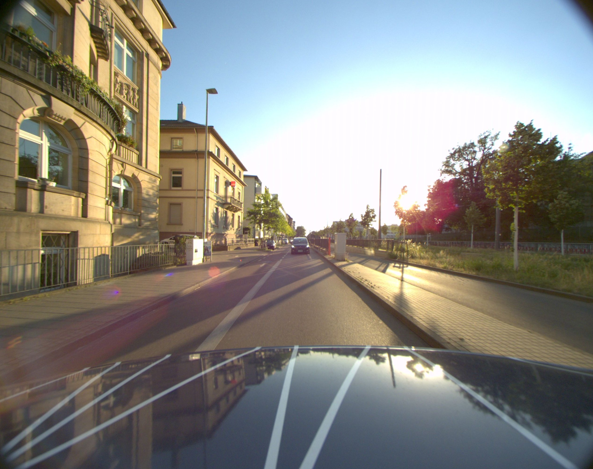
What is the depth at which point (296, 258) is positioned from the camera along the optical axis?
1717cm

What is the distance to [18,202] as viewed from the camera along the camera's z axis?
5510mm

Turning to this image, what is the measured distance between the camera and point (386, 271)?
11.1 m

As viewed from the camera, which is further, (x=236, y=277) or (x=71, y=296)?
(x=236, y=277)

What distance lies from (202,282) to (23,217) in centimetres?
479

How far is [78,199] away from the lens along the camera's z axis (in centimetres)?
687

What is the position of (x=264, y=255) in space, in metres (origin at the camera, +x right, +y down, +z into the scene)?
(-3.11, 2.00, 20.29)

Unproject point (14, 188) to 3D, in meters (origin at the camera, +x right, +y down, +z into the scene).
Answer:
(-7.14, -1.14, 5.41)

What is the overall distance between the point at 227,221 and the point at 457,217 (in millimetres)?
49238

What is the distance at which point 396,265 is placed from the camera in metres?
13.8

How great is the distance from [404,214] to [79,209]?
20.1 meters

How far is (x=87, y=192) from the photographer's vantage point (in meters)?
7.29

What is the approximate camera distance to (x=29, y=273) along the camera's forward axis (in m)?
5.58

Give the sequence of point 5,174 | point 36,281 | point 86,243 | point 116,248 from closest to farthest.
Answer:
point 5,174
point 36,281
point 86,243
point 116,248

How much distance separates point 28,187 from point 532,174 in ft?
57.2

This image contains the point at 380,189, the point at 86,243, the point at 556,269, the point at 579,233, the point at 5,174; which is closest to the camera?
the point at 5,174

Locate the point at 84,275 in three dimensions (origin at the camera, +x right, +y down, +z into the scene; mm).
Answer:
(-6948, 1335, 6952)

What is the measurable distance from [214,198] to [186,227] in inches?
163

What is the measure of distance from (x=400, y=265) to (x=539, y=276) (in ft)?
19.8

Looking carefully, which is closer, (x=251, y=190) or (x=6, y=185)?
(x=6, y=185)

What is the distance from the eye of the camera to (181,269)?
10.2m

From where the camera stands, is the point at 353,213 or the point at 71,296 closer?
the point at 71,296

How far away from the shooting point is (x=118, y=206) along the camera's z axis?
11.7 metres
